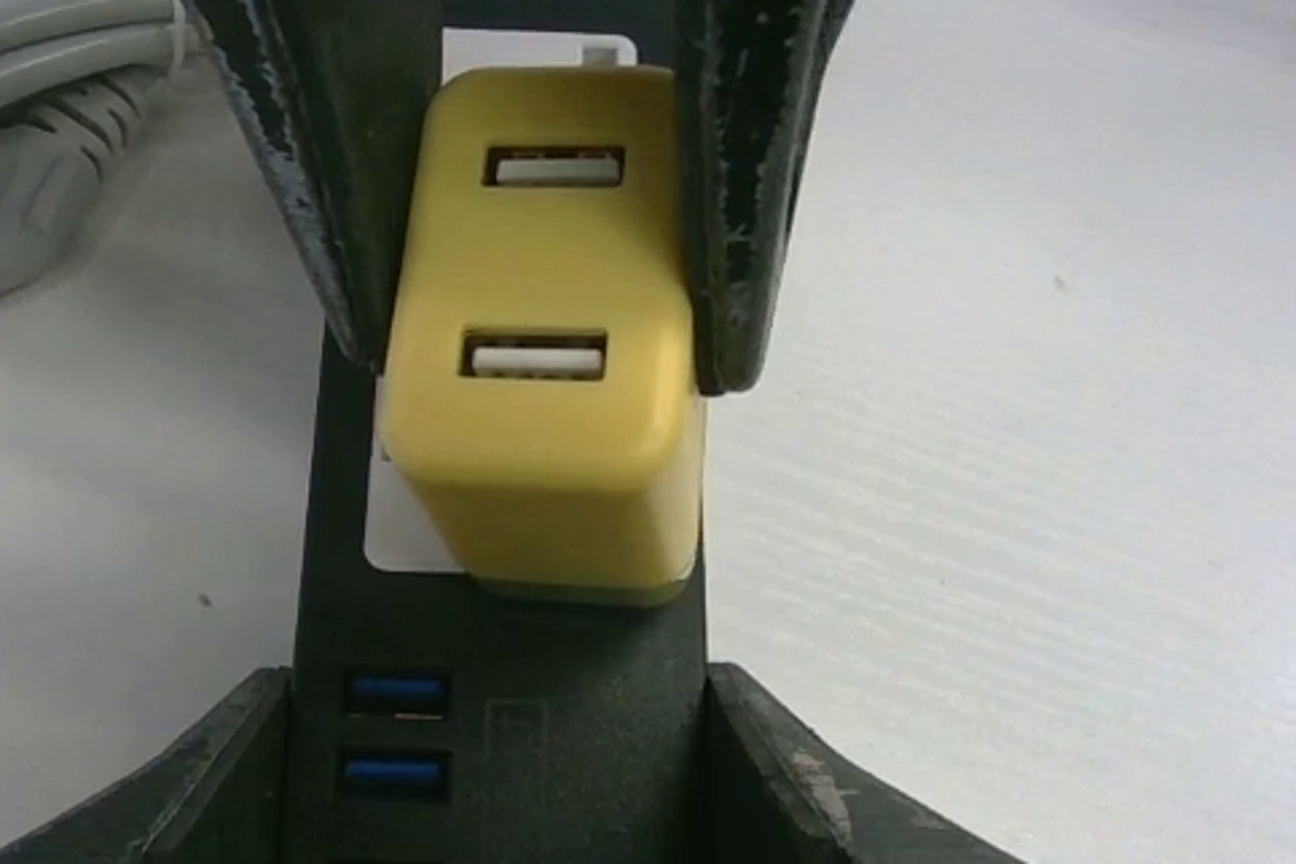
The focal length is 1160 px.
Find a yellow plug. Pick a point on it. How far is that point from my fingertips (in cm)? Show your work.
Where the fingertips would meet: at (501, 692), depth ≈ 14.9 cm
Yellow plug: at (543, 409), depth ≈ 9.5 cm
Forward = object depth - fingertip depth = 9.5 - 14.9 = -5.4 cm
Right of the fingertips ≈ 0.4 cm
Down from the fingertips ≈ -3.0 cm
Straight-line distance = sqrt(forward^2 + right^2 + down^2) = sqrt((-5.4)^2 + 0.4^2 + (-3.0)^2) = 6.2 cm
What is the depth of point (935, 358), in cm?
20.4
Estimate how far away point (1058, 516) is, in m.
0.192
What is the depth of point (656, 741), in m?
0.131
